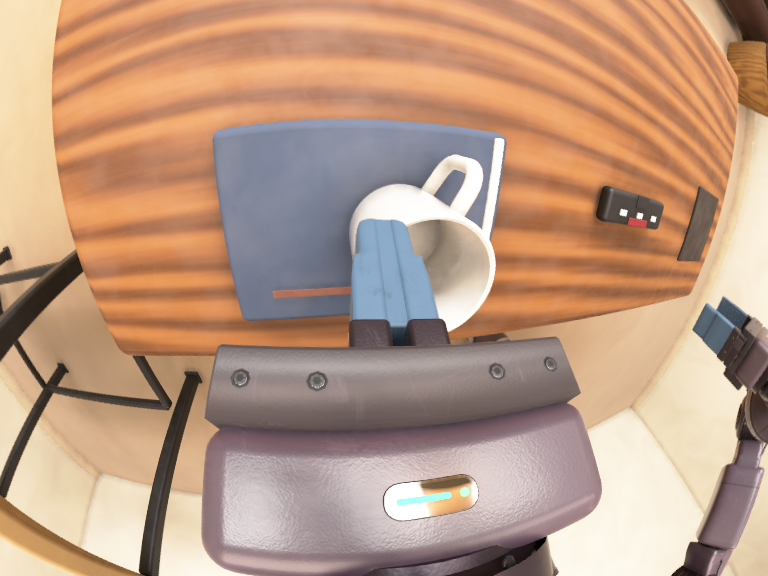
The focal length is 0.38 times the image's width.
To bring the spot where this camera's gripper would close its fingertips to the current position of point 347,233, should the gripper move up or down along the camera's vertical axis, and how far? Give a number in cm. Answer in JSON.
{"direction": "up", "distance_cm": 3.2}

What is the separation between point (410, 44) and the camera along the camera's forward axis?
0.639ft

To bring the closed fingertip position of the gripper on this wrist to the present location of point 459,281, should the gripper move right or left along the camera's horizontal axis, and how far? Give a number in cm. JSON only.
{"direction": "right", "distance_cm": 6.1}

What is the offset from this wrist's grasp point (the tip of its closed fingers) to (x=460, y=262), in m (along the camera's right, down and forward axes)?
(0.063, -0.004, 0.093)

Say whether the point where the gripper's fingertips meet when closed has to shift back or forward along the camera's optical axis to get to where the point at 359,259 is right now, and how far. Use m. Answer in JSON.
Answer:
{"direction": "back", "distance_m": 0.032}

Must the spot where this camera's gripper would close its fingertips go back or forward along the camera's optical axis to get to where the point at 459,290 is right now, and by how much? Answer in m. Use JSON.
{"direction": "forward", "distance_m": 0.085}

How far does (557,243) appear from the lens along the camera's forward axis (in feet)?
1.094

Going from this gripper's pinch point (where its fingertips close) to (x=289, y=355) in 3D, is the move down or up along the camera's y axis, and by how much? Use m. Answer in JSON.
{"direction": "down", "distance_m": 0.031}

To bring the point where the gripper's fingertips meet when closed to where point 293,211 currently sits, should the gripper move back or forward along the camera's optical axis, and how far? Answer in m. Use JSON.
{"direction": "forward", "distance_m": 0.101}

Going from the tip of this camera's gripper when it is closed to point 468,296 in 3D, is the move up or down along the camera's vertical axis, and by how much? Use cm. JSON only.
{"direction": "down", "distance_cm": 2.2}

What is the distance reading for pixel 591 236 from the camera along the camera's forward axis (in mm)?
339

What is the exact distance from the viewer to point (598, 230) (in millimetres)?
336

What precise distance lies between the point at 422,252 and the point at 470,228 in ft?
0.345

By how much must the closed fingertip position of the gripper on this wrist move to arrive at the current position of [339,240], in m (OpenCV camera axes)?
(-0.036, -0.026, 0.123)

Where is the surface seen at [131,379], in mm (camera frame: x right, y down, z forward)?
(-1041, 377, 851)

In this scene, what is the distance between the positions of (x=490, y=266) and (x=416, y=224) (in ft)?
0.303

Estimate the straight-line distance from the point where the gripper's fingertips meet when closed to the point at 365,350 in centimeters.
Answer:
7.0

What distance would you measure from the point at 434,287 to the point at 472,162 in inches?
4.22

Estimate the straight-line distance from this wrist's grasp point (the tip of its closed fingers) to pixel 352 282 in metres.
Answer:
0.042

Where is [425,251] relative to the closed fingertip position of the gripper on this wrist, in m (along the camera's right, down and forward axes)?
(0.041, -0.018, 0.137)
